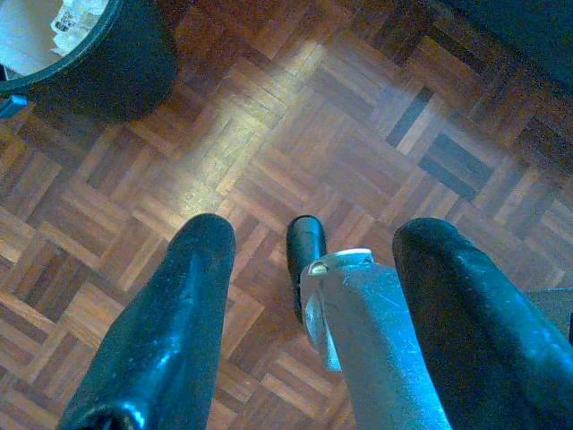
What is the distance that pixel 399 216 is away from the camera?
2.144 feet

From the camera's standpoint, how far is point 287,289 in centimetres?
65.6

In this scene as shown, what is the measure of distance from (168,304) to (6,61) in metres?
0.569

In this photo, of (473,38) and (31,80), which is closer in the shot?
(31,80)

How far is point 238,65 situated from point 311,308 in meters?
0.478

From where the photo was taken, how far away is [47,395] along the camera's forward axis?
657 mm

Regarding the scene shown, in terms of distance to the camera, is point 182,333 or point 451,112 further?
point 451,112

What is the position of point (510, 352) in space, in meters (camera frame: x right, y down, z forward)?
(0.035, 0.022, 0.057)

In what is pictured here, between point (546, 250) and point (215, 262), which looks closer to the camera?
point (215, 262)

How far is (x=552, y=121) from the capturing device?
2.145 ft

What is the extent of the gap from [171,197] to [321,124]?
0.301 m

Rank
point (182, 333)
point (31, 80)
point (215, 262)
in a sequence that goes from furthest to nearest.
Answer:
point (31, 80) → point (215, 262) → point (182, 333)

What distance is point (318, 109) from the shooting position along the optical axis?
64.9 cm

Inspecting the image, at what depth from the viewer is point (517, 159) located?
65.7cm

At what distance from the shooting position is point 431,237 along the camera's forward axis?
86mm

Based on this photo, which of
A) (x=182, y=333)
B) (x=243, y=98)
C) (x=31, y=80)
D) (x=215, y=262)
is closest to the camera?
(x=182, y=333)

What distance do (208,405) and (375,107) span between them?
64.7cm

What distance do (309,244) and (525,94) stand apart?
48.4 centimetres

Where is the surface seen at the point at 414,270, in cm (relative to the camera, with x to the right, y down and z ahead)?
(3.2, 1.4, 9.2)

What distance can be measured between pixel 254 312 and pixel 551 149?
0.623 metres

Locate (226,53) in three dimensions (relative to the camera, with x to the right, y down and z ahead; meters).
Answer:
(-0.112, -0.291, 0.645)

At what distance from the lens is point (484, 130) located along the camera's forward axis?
65.5 cm

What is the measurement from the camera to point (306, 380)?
0.664 metres
